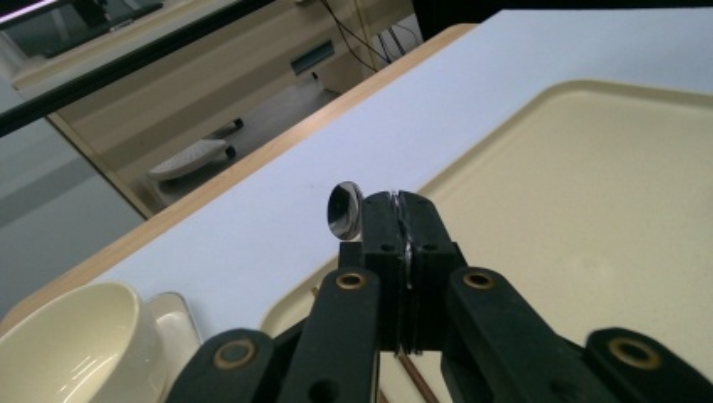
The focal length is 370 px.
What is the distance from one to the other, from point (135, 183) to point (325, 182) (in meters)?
1.27

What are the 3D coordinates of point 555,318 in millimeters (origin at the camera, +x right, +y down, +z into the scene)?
(112, 66, 202)

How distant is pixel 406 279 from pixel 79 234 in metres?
1.48

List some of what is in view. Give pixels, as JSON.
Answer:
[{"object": "spoon bowl", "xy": [345, 209]}]

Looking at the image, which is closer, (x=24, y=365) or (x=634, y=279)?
(x=634, y=279)

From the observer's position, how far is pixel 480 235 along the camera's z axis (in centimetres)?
26.1

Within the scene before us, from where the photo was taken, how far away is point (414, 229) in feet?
0.29

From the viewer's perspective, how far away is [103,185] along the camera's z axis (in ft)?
3.98

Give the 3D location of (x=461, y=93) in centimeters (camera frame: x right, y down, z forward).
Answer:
(12.4, -12.6, 42.7)

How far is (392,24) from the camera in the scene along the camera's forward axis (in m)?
1.66

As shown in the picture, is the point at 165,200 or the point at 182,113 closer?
the point at 182,113

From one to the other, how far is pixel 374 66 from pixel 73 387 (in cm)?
164.1

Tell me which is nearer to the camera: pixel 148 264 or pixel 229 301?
pixel 229 301

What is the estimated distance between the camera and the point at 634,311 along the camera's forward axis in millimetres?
192

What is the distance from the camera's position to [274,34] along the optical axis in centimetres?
137.4

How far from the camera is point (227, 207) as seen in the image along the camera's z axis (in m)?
0.40

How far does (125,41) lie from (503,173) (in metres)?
1.22

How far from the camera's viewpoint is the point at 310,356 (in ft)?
0.17
